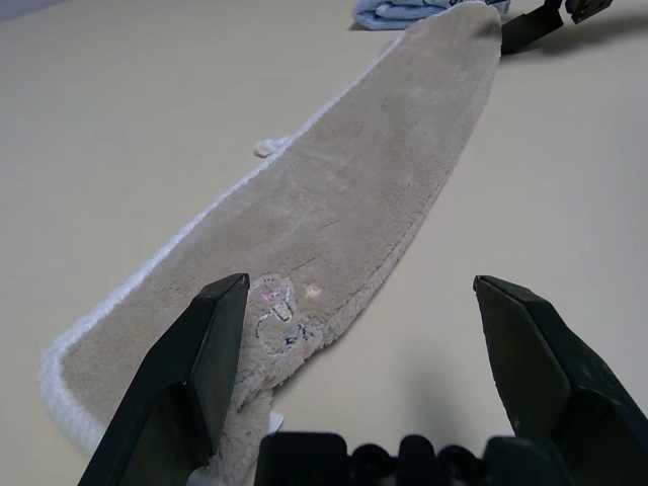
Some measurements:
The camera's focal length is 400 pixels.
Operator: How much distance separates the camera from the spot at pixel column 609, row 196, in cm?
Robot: About 22.3 cm.
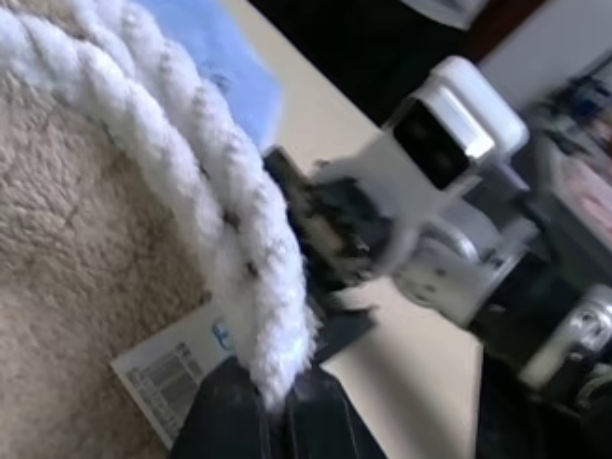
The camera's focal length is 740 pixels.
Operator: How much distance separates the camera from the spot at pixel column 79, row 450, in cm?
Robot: About 16.0 cm.
